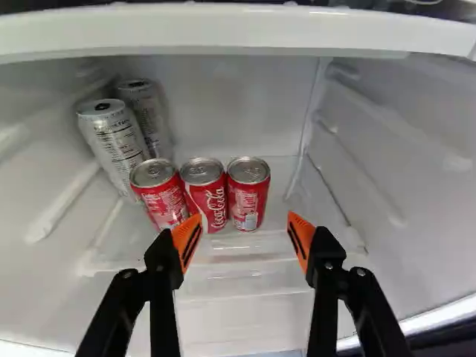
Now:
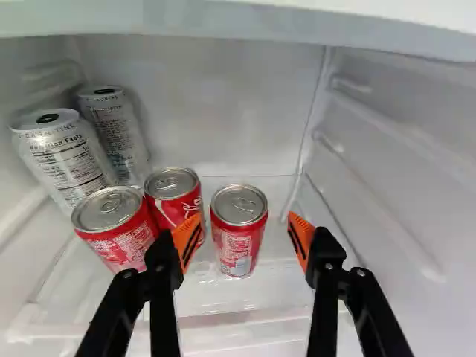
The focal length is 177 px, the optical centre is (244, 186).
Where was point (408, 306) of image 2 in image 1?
[381, 251]
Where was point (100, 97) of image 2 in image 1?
[134, 89]
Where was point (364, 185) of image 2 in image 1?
[351, 159]
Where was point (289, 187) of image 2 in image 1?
[292, 168]
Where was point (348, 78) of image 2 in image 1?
[342, 67]
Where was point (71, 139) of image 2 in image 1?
[122, 122]
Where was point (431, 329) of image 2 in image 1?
[397, 265]
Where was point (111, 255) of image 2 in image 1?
[156, 207]
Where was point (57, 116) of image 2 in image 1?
[109, 104]
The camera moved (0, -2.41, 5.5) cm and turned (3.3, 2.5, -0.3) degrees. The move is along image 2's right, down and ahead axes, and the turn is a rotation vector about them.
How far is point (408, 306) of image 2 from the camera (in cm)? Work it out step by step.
In image 1: (381, 251)
Lens distortion: too large to triangulate
Depth by eye ≈ 17.2 cm
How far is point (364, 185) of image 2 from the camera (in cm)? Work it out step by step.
In image 1: (351, 159)
Lens distortion: small
Corrected for the turn = (351, 159) rotated by (-3.3, -2.5, 0.3) degrees = (340, 170)
Disparity in x = 340 - 364 = -24 px
Pixels from centre = 340 - 244 = 96 px
Depth = (focal length · move right - pixels from centre · move ahead) / disparity = (177 · 0 - 96 · 5.5) / (-24) = (0 - 528) / (-24) = -528 / (-24) = 22.0 cm
